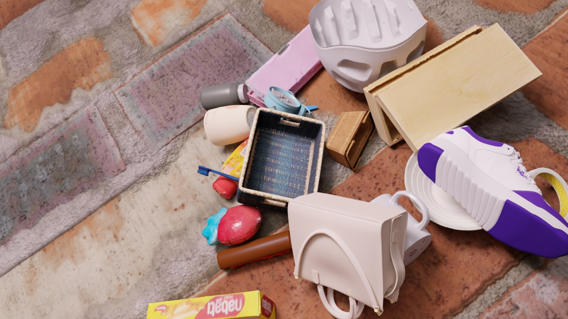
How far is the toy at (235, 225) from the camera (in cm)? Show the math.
Endpoints: (202, 231), (261, 220)
Physical span ~ 11.7 cm
Span in the image = sqrt((261 - 202)**2 + (231 - 220)**2) = 60 px
Focal length ~ 410 px
Depth = focal length * physical span / span in the image = 410 * 11.7 / 60 = 80.0 cm
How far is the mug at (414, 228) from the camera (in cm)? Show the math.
Endpoints: (381, 194), (416, 258)
Physical span ~ 12.0 cm
Span in the image = sqrt((416 - 381)**2 + (258 - 194)**2) = 73 px
Depth = focal length * physical span / span in the image = 410 * 12.0 / 73 = 67.4 cm
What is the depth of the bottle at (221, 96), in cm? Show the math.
Endpoints: (199, 99), (248, 90)
Physical span ~ 11.7 cm
Span in the image = sqrt((248 - 199)**2 + (99 - 90)**2) = 50 px
Depth = focal length * physical span / span in the image = 410 * 11.7 / 50 = 95.9 cm
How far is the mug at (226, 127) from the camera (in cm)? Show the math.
Endpoints: (203, 124), (252, 124)
Physical span ~ 10.9 cm
Span in the image = 252 - 203 = 49 px
Depth = focal length * physical span / span in the image = 410 * 10.9 / 49 = 91.2 cm
